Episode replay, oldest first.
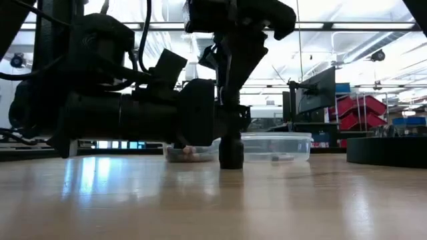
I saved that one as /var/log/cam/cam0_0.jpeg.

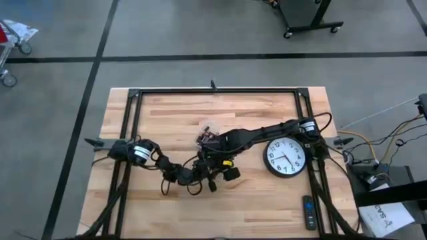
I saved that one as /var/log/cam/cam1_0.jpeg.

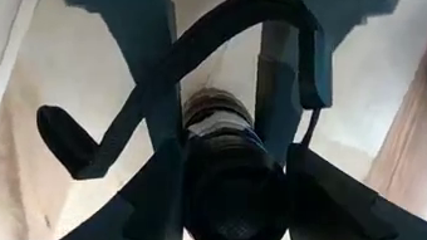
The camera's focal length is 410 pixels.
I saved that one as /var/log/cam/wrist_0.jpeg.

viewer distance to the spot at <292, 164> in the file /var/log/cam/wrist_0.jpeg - 9 centimeters.
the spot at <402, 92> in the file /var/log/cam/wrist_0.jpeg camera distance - 20 centimeters.
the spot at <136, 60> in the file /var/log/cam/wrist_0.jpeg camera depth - 11 centimeters.
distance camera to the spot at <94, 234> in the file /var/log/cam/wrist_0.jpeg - 6 centimeters.
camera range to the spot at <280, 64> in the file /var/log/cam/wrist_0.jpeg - 12 centimeters.
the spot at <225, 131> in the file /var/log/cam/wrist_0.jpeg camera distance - 11 centimeters.
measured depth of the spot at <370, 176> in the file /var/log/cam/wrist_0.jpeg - 20 centimeters.
